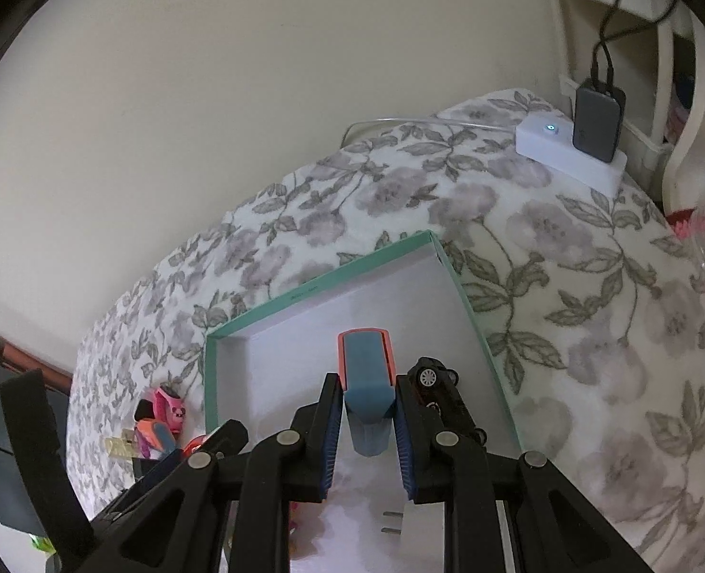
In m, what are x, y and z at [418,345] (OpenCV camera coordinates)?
(0.047, 0.042, 0.203)

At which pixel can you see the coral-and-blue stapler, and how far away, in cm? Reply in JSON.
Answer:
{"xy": [366, 379], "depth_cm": 10.3}

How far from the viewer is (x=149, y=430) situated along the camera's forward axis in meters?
0.239

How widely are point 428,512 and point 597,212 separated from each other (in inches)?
10.50

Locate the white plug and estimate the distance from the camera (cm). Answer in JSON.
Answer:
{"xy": [417, 530], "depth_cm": 11.9}

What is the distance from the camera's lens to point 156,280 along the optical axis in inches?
18.11

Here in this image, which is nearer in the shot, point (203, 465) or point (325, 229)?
point (203, 465)

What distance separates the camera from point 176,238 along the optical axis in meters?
0.489

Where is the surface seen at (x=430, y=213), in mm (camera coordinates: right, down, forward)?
(71, -68, 259)

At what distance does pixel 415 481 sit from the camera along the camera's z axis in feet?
0.202

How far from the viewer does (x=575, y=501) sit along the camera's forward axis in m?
0.040

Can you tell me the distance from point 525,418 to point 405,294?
0.422ft

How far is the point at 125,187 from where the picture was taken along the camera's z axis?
38.3 cm

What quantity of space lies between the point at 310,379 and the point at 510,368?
15.2cm

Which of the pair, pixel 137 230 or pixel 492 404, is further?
pixel 137 230

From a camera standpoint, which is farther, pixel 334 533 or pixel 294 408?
pixel 294 408

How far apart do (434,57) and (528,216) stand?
0.275 metres

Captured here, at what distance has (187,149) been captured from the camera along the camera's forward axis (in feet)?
1.200

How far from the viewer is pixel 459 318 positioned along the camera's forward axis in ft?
0.654
